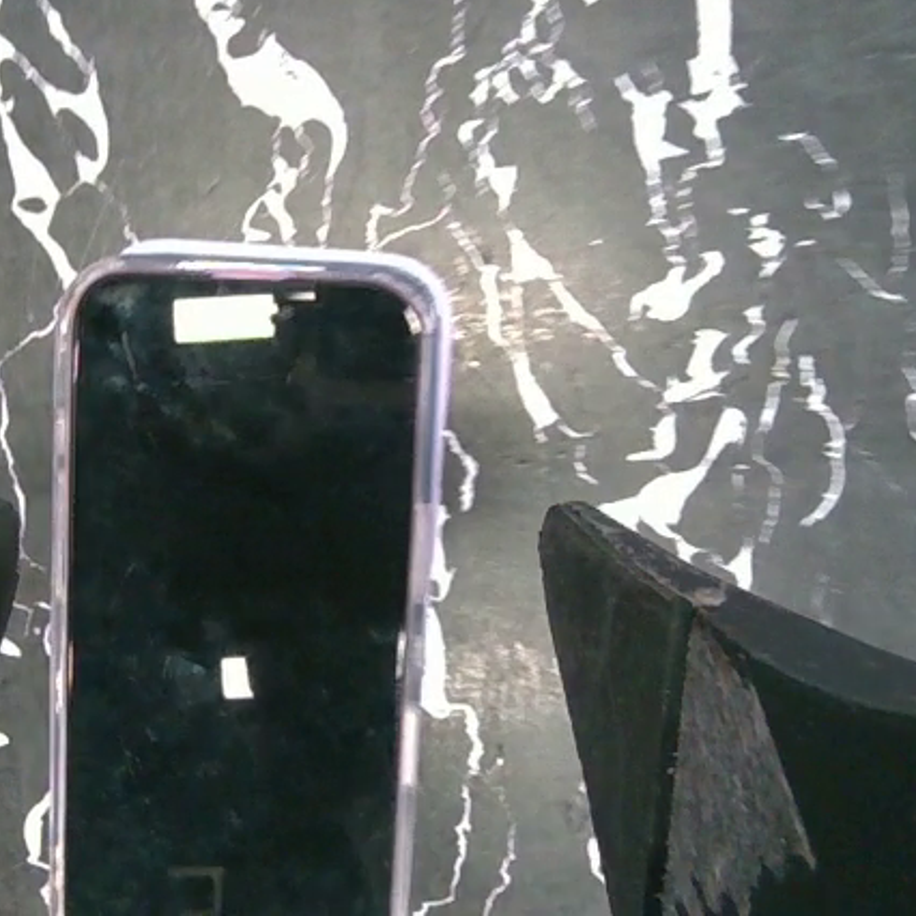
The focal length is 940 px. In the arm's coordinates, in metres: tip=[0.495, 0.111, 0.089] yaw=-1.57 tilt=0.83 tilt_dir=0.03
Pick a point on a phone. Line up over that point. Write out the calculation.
Phone: pixel (239, 594)
Where the gripper would land: (289, 489)
Error right in the picture ≈ -0.010 m
Error up in the picture ≈ -0.021 m
Picture right, in the arm's axes = (cos(yaw), sin(yaw)) = (cos(-1.57), sin(-1.57)) = (0.001, -1.000)
Picture up, in the arm's axes = (-sin(yaw), cos(yaw)) = (1.000, 0.001)
Move = error right * picture right + error up * picture up = -0.010 * (0.001, -1.000) + (-0.021) * (1.000, 0.001) = (-0.021, 0.010) m
New position = tip + move = (0.495, 0.111) + (-0.021, 0.010) = (0.474, 0.121) m
Distance to move = sqrt((-0.021)^2 + 0.010^2) = 0.023 m
Lined up before moving (within 0.02 m)? 0.023 >= 0.02, so no
